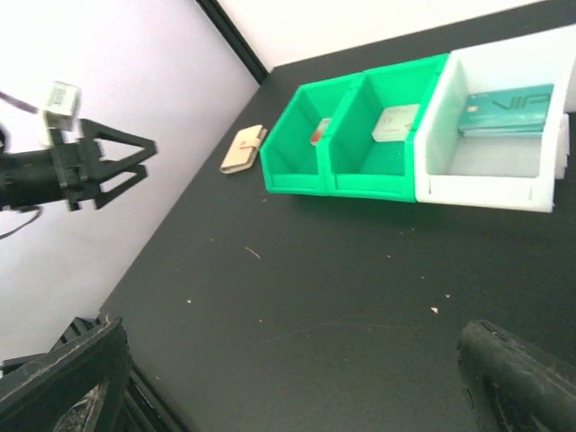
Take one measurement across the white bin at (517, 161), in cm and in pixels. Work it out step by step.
Actual span: about 12.1 cm
Edges: (429, 108), (566, 119)
Span in the image = sqrt((566 - 429)^2 + (119 - 108)^2) = 137 px
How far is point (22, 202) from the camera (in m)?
0.364
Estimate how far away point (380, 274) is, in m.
0.386
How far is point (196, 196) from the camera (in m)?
0.736
